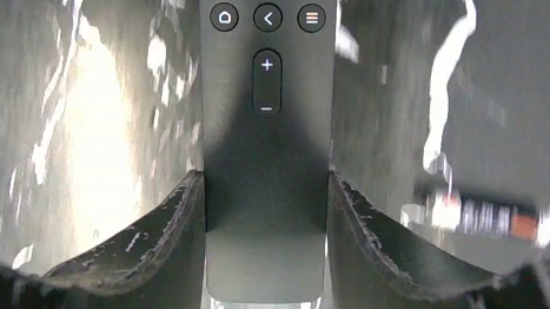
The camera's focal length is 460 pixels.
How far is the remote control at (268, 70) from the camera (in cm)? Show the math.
Physical size ≈ 3.7 cm
Endpoints: (201, 70), (332, 70)
Size in pixels = 332 - 201 = 131 px
Distance from the camera = focal length * physical size / size in pixels = 460 * 3.7 / 131 = 13.0 cm
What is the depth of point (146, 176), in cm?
15.8
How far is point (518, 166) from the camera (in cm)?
15.9
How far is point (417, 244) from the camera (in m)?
0.089
